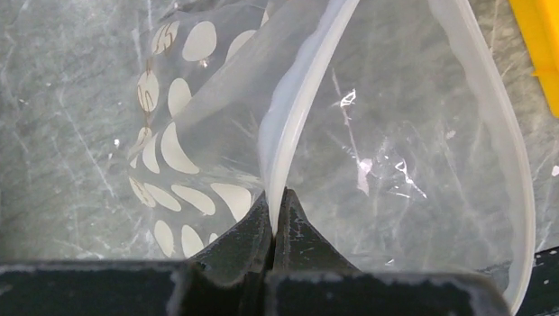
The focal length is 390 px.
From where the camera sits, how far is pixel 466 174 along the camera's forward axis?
1.116ft

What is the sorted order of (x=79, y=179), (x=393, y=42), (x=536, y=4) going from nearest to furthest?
1. (x=536, y=4)
2. (x=393, y=42)
3. (x=79, y=179)

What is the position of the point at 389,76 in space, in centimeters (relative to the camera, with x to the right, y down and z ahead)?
(9.3, -6.9, 32.5)

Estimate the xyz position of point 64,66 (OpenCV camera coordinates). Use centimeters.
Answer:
(-17.6, -7.6, 32.4)

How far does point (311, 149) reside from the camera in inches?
13.25

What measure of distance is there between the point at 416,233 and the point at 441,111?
4.44 inches

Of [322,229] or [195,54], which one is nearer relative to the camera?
[195,54]

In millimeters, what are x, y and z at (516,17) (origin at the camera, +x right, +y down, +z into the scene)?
(198, -117, 311)

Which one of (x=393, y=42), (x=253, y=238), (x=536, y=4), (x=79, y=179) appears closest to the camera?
(x=253, y=238)

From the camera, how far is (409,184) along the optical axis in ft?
1.12

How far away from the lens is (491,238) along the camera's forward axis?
1.153 ft

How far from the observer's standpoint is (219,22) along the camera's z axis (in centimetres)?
31.7

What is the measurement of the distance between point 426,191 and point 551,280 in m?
0.15

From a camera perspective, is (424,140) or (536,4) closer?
(536,4)

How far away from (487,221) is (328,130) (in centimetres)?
17.0

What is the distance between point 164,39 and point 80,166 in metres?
0.13

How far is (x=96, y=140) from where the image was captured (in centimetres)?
33.5

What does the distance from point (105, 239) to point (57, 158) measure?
0.08 metres

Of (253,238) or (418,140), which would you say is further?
(418,140)

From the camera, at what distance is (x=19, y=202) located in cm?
34.5

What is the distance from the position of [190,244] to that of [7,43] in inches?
8.76

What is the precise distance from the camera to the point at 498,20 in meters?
0.32

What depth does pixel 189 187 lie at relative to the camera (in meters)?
0.33
